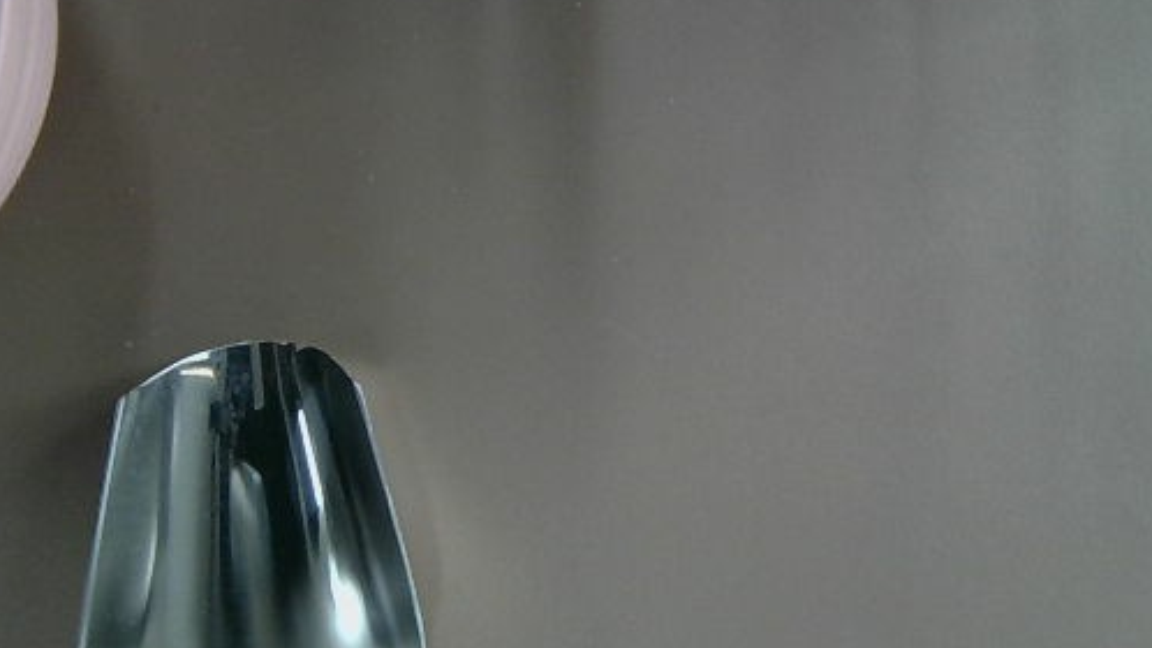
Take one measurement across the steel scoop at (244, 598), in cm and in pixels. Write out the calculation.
True size ≈ 9.0 cm
Edge pixels: (84, 598), (417, 598)
Apparent size = 417 − 84 = 333 px
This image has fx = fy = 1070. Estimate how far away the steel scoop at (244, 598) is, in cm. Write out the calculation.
Depth = focal length × true size ÷ apparent size = 1070 × 9.0 ÷ 333 = 28.9 cm
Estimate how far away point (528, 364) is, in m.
0.33
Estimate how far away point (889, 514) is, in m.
0.34
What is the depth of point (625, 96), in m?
0.33
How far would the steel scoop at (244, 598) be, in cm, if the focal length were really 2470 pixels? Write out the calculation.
Depth = focal length × true size ÷ apparent size = 2470 × 9.0 ÷ 333 = 66.8 cm
